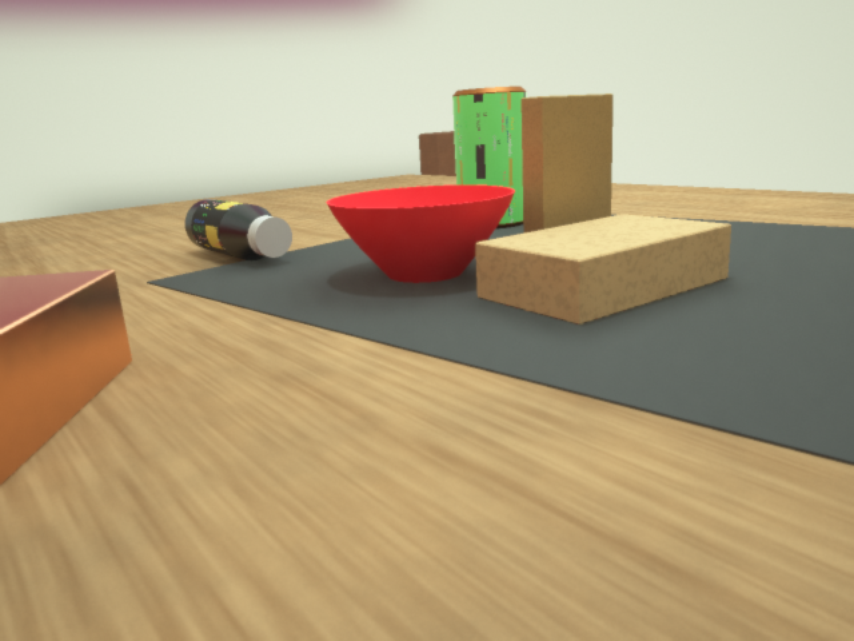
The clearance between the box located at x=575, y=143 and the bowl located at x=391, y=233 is 5 millimetres.
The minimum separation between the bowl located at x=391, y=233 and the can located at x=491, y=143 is 116 millimetres.
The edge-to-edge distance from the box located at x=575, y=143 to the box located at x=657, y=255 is 13 millimetres.
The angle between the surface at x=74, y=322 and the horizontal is 90 deg.
